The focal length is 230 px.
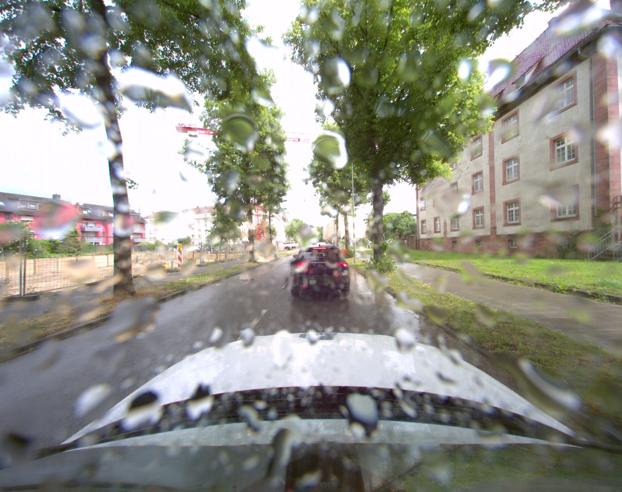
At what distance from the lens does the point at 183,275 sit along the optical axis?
12.1m

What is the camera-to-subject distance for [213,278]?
1107 cm

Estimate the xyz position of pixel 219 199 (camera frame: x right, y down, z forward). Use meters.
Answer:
(-7.84, -3.69, 19.13)

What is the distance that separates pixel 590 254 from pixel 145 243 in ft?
269

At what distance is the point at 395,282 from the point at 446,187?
23834 mm

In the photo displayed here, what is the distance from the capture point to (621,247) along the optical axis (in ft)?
37.9

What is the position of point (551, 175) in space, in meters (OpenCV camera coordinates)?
(15.28, -4.41, 15.09)

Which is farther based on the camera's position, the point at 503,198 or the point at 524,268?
the point at 503,198

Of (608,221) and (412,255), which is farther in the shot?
(412,255)

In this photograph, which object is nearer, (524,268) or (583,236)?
(524,268)

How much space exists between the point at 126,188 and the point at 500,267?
13.8 meters

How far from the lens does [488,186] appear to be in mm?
20565

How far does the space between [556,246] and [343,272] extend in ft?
55.2

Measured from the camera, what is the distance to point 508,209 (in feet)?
61.2

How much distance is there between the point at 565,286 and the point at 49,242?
65.8m

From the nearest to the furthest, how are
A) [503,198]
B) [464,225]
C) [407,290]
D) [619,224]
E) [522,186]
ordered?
1. [407,290]
2. [619,224]
3. [522,186]
4. [503,198]
5. [464,225]

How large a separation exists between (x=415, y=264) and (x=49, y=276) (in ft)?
152

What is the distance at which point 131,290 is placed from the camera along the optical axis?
6515 millimetres

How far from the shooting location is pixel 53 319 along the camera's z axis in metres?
4.92

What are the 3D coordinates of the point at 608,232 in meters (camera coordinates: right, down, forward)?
(15.33, -0.63, 12.16)

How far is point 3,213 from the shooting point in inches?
1762

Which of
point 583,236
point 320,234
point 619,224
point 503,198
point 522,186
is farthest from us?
point 320,234

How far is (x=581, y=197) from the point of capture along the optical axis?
44.0 ft
